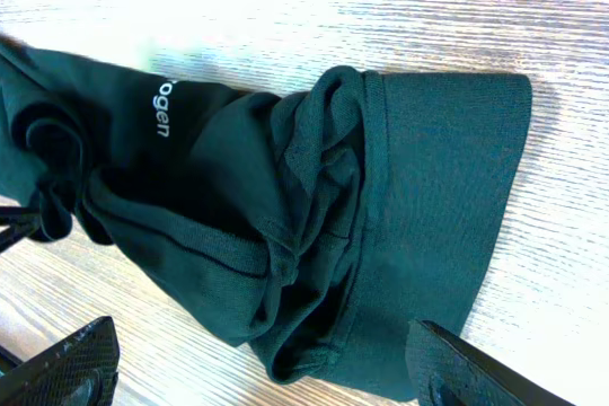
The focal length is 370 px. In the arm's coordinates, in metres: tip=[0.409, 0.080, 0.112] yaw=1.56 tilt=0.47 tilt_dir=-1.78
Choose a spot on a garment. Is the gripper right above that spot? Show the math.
Garment: at (297, 193)
Where the gripper would land: (365, 207)
Error right in the picture ≈ -0.027 m
Error up in the picture ≈ 0.011 m
Picture right, in the arm's axes = (cos(yaw), sin(yaw)) = (cos(1.56), sin(1.56)) = (0.011, 1.000)
Picture up, in the arm's axes = (-sin(yaw), cos(yaw)) = (-1.000, 0.011)
Move = error right × picture right + error up × picture up = -0.027 × (0.011, 1.000) + 0.011 × (-1.000, 0.011) = (-0.011, -0.027) m
New position = tip + move = (0.409, 0.080) + (-0.011, -0.027) = (0.398, 0.053) m
Length of the move = √((-0.011)² + (-0.027)²) = 0.029 m
Lined up (within 0.02 m)? 0.029 ≥ 0.02, so no
